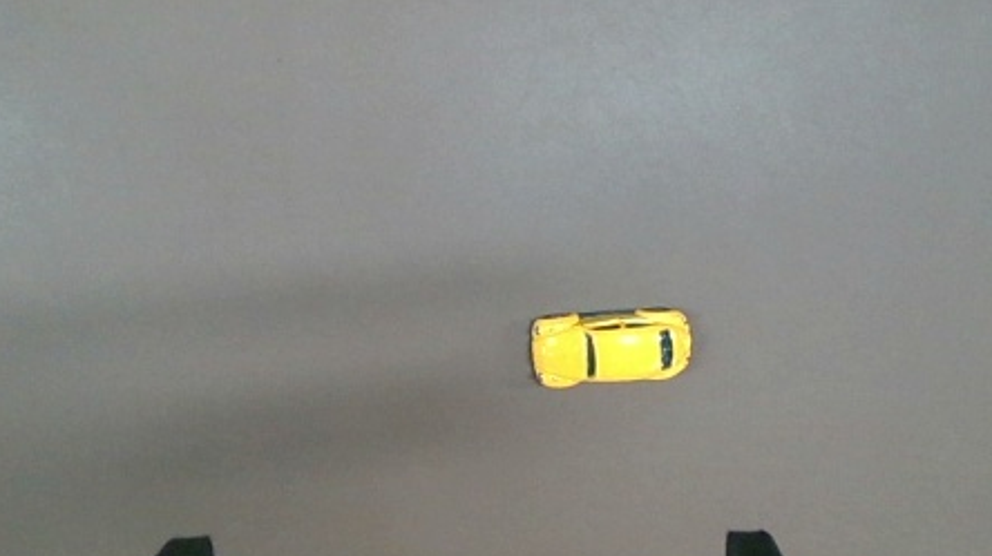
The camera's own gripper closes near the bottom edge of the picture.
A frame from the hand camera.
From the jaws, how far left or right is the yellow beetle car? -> right by 6.4 cm
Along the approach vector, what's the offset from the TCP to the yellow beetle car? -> approx. 39.6 cm
